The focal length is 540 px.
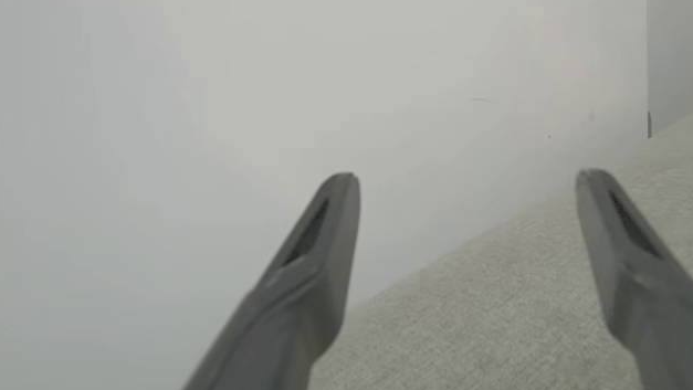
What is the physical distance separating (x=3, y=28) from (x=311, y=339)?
10.66 inches

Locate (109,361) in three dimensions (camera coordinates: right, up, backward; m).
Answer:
(-0.129, -0.091, -0.360)

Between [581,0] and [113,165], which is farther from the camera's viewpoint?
[581,0]

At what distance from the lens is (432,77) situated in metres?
0.414

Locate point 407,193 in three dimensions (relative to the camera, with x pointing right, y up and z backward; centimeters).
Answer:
(4.6, 0.1, -43.1)

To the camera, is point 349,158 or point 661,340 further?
point 349,158

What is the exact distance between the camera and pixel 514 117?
1.526ft

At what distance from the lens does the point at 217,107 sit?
13.57 inches

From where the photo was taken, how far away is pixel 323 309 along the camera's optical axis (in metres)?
0.089

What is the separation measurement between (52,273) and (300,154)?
14.5 centimetres

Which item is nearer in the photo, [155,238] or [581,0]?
[155,238]

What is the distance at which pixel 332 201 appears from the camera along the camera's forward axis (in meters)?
0.101

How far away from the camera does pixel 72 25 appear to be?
29.8 cm

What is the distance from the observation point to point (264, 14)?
0.340 m

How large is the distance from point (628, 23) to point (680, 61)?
0.120m

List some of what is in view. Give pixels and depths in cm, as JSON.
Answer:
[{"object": "white wall", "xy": [153, 1], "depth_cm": 31.0}]

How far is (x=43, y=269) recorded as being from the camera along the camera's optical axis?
1.081ft

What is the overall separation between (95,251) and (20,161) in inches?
2.39
